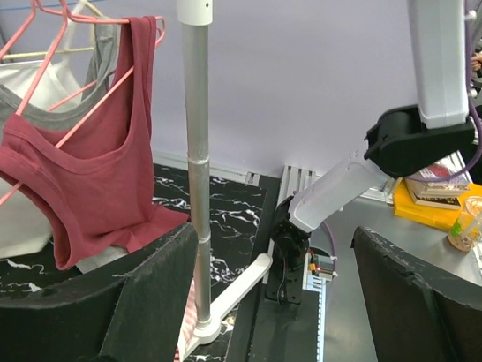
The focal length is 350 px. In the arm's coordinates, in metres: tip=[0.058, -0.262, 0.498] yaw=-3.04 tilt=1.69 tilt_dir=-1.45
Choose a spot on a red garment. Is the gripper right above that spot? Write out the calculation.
Red garment: at (92, 185)
Where the gripper would land: below the picture
Offset right in the picture ~ -0.221 m
Offset up in the picture ~ 0.249 m
Picture right, in the arm's axes = (cos(yaw), sin(yaw)) = (cos(-3.04), sin(-3.04)) = (-0.995, -0.101)
Picture up, in the arm's axes = (-sin(yaw), cos(yaw)) = (0.101, -0.995)
Move = offset right * picture right + offset up * picture up = -0.221 * (-0.995, -0.101) + 0.249 * (0.101, -0.995) = (0.245, -0.225) m
New position = tip + move = (0.058, -0.262) + (0.245, -0.225) = (0.303, -0.487) m
Length of the move = sqrt(0.245**2 + (-0.225)**2) = 0.333 m
Lined up (within 0.02 m)? 0.333 >= 0.02, so no
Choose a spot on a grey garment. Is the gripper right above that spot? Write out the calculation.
Grey garment: at (104, 57)
Where the gripper would land: below the picture
Offset right in the picture ~ -0.225 m
Offset up in the picture ~ 0.362 m
Picture right, in the arm's axes = (cos(yaw), sin(yaw)) = (cos(-3.04), sin(-3.04)) = (-0.995, -0.101)
Picture up, in the arm's axes = (-sin(yaw), cos(yaw)) = (0.101, -0.995)
Move = offset right * picture right + offset up * picture up = -0.225 * (-0.995, -0.101) + 0.362 * (0.101, -0.995) = (0.260, -0.337) m
New position = tip + move = (0.058, -0.262) + (0.260, -0.337) = (0.318, -0.599) m
Length of the move = sqrt(0.260**2 + (-0.337)**2) = 0.426 m
Lined up (within 0.02 m)? 0.426 >= 0.02, so no
